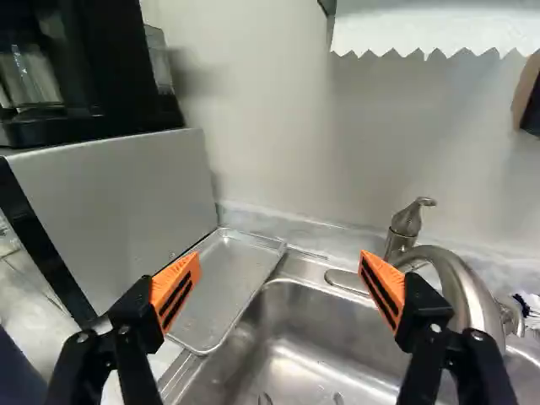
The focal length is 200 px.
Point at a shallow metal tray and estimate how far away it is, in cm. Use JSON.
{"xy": [239, 259], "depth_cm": 54.6}
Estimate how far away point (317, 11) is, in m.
0.369
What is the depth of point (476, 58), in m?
0.312
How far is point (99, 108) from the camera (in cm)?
32.6
